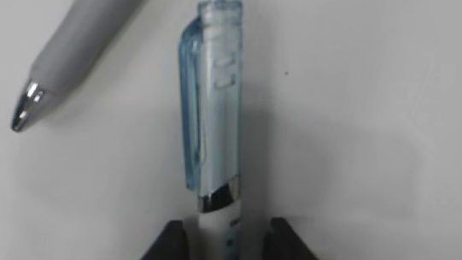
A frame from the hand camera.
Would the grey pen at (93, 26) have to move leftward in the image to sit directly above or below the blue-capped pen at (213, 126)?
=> no
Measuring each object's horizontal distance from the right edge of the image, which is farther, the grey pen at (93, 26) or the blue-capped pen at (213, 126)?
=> the grey pen
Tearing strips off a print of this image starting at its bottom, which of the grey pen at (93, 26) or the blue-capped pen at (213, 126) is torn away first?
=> the blue-capped pen
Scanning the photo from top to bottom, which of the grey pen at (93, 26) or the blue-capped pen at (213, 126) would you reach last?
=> the blue-capped pen
